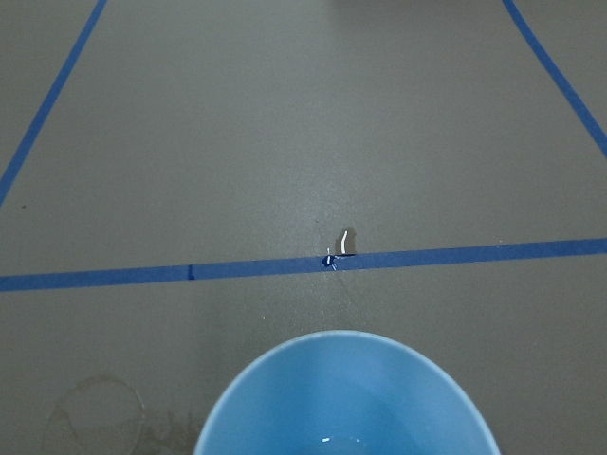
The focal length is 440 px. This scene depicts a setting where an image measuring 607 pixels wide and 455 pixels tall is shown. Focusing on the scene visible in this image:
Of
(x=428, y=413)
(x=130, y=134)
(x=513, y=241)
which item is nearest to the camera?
(x=428, y=413)

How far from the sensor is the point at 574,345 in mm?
208

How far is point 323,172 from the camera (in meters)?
0.28

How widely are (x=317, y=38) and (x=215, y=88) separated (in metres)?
0.11

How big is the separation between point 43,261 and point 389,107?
24.8cm

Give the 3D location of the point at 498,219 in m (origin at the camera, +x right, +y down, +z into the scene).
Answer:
(0.113, -0.004, 0.255)

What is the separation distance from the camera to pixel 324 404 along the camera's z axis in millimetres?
152

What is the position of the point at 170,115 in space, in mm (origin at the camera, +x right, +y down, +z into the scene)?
(-100, -83, 327)

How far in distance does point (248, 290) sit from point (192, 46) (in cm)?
25.4

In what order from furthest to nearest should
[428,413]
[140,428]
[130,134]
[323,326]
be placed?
1. [130,134]
2. [323,326]
3. [140,428]
4. [428,413]

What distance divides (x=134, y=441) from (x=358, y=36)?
13.63 inches

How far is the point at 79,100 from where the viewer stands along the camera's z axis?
1.126 ft

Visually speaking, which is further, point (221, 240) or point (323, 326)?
point (221, 240)

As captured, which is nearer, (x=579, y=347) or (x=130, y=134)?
(x=579, y=347)

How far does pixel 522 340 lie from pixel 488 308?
21 millimetres

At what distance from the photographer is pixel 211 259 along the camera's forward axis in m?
0.25

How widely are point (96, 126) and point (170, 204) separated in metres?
0.10

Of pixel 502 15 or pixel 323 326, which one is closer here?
pixel 323 326

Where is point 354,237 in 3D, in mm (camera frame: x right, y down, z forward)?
(29, 7, 252)

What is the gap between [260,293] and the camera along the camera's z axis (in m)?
0.23

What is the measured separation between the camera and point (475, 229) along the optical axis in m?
0.25

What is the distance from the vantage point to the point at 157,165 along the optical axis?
0.29m

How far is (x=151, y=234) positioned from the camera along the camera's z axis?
259 mm
